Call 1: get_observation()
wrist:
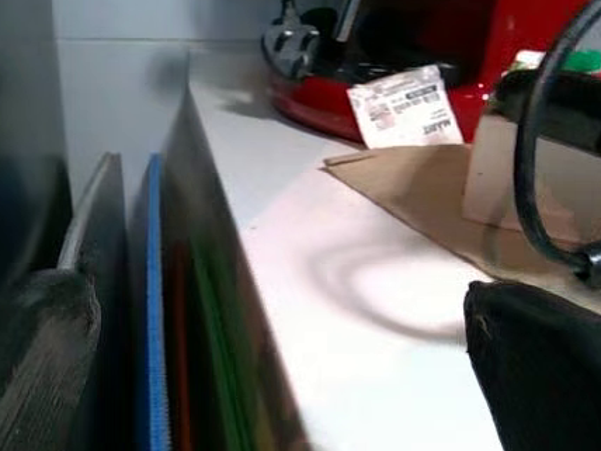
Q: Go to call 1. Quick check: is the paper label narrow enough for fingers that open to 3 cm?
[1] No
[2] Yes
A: [1]
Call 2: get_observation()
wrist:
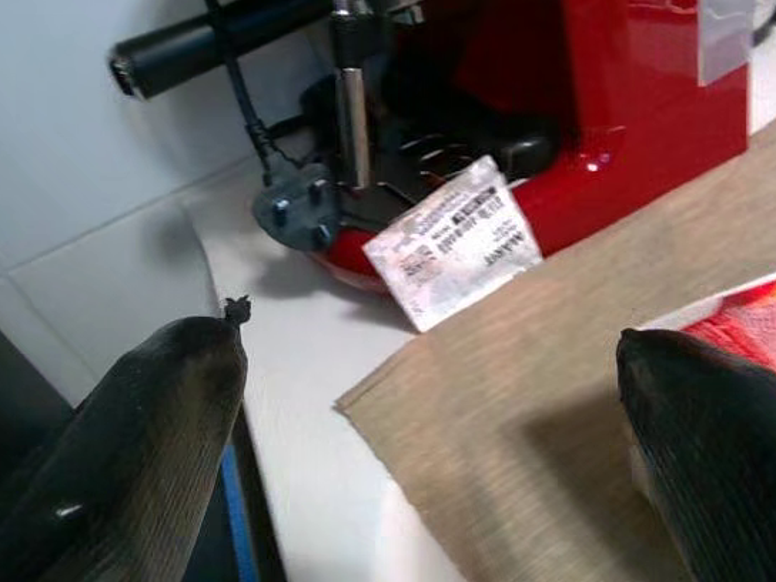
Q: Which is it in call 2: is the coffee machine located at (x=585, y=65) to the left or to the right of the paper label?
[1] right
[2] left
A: [1]
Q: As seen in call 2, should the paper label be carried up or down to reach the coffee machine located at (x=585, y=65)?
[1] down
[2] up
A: [2]
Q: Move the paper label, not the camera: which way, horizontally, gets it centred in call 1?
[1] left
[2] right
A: [1]
